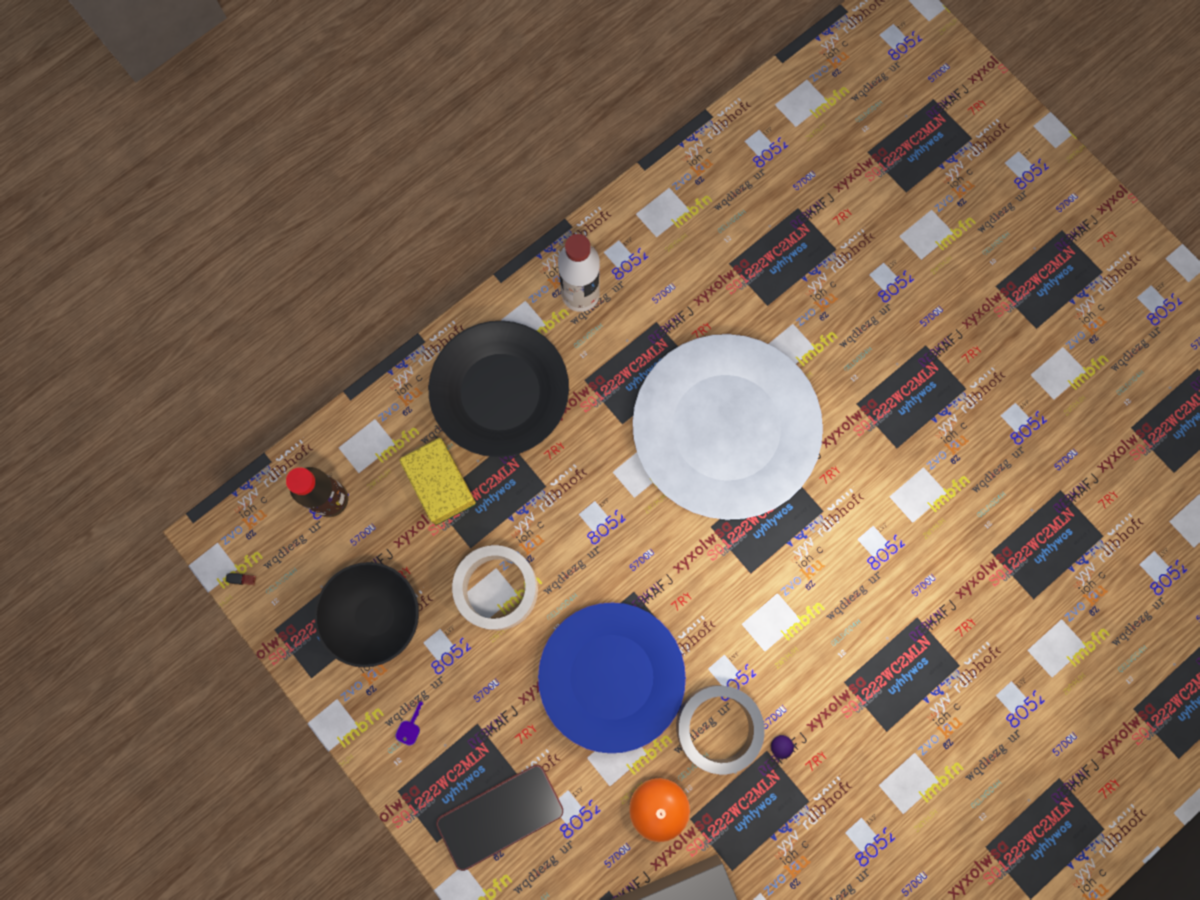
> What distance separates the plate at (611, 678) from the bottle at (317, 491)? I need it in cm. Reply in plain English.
Straight line: 42 centimetres.
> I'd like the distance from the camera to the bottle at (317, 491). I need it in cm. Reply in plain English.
That's 123 centimetres.
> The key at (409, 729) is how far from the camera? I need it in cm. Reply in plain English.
About 129 centimetres.
